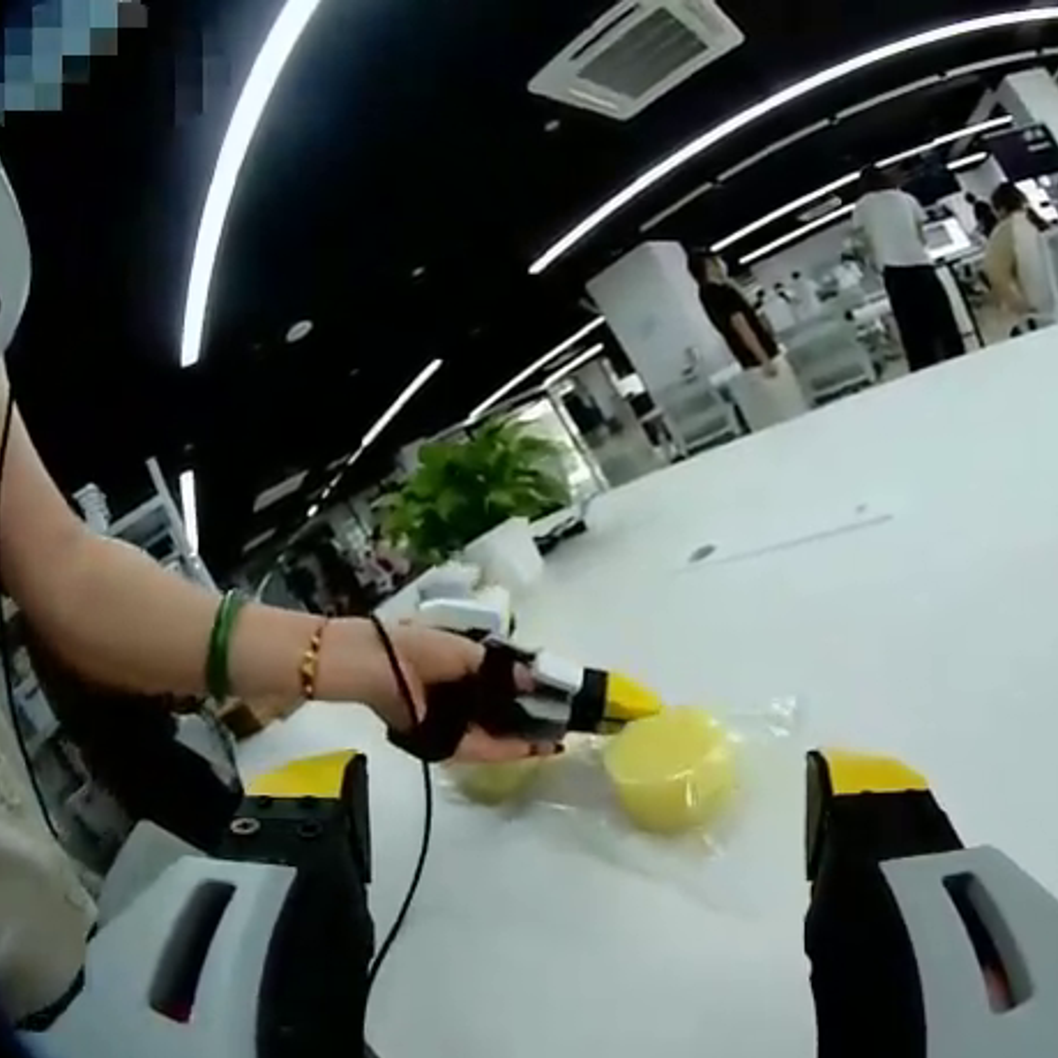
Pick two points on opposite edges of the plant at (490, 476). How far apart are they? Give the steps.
True span ≈ 37.9 cm
Endpoints: (383, 526), (557, 446)
Span in the image = √((557 − 383)² + (526 − 446)²) = 192 px
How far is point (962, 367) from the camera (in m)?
0.650
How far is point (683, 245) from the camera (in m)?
5.030
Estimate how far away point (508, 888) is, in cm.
25.5
